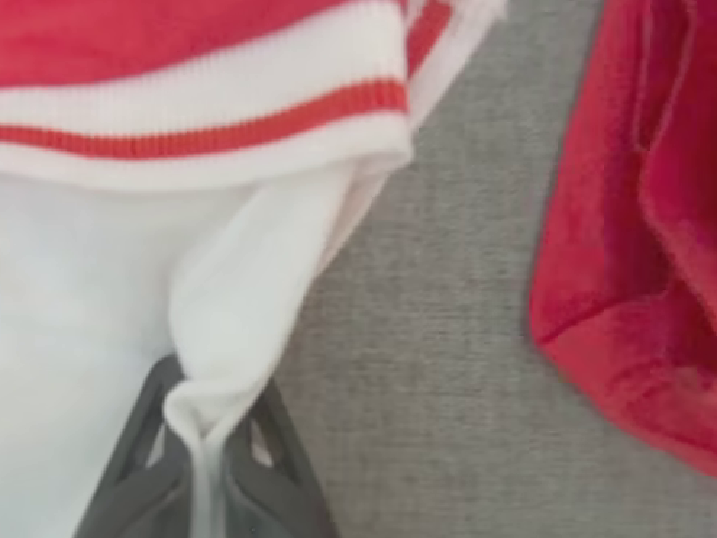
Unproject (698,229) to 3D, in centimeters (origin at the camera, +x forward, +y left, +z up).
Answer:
(12.3, -5.3, 0.6)

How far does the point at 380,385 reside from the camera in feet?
0.41

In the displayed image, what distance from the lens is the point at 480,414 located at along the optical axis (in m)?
0.13

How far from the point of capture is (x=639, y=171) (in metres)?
0.14

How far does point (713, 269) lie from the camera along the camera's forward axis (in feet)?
0.39

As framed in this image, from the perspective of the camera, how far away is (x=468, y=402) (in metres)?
0.13

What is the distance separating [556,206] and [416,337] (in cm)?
3.4

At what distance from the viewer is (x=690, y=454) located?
0.13 m

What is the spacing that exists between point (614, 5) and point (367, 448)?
0.09 meters

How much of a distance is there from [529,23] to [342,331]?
0.07m

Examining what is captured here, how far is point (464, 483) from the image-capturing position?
12.8 cm

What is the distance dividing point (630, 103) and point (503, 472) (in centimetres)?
6.9

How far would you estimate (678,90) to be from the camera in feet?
0.42

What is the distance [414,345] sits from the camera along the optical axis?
12.8cm

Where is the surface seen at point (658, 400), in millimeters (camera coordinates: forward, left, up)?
(132, -51, -23)

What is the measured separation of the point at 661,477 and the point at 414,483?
0.147ft

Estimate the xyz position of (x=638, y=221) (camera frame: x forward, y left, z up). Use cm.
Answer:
(13.4, -4.8, 0.8)

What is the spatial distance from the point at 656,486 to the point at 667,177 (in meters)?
0.05
